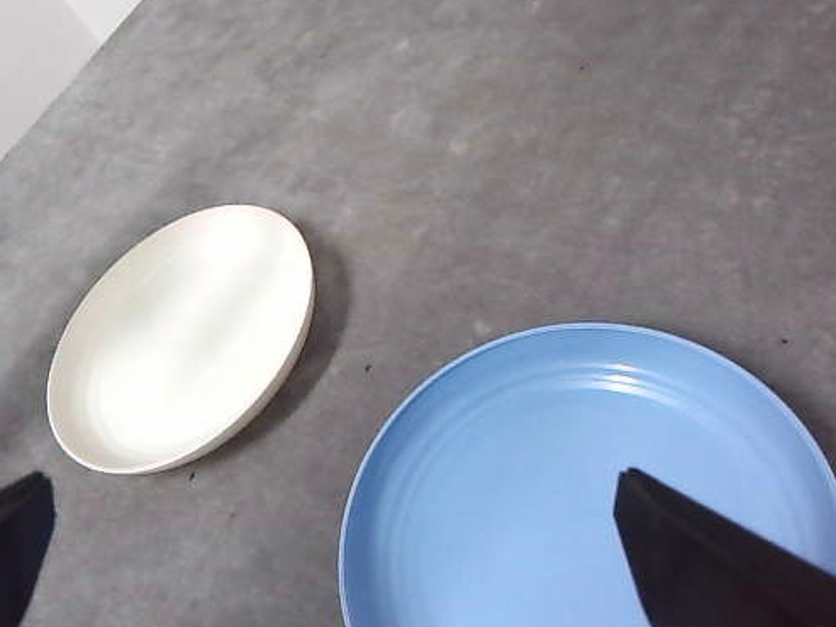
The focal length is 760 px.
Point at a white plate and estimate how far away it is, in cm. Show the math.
Position in the image: (187, 336)
Edge pixels: (69, 455), (296, 229)
Apparent size = √((296 − 69)² + (455 − 229)²) = 320 px
Physical size ≈ 19.6 cm
Depth = focal length × physical size ÷ apparent size = 760 × 19.6 ÷ 320 = 46.6 cm
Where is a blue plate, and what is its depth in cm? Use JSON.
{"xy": [592, 526], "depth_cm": 32.6}
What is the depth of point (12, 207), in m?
0.728
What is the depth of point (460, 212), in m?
0.465
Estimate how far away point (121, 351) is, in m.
0.528
